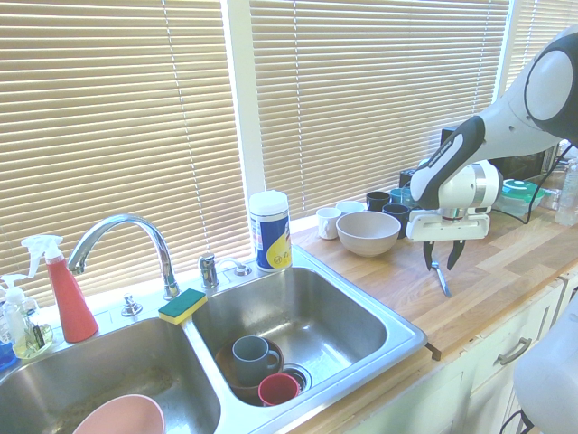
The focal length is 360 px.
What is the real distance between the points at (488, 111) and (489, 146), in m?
0.06
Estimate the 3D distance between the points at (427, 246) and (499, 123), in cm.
42.8
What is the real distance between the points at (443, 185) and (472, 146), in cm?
12.7
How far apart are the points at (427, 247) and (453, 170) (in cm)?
32.0
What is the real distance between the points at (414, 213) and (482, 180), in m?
0.19
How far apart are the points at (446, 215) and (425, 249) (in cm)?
11.2
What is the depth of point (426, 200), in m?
0.72
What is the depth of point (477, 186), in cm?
71.1
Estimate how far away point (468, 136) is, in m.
0.58
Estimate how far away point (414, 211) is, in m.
0.87
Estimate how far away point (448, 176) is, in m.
0.66
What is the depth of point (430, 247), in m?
0.91
